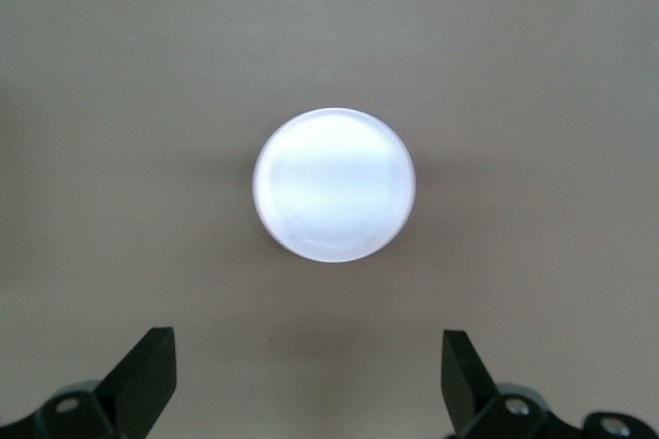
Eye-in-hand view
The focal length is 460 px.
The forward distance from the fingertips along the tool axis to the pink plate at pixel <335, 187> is 37.8 cm.
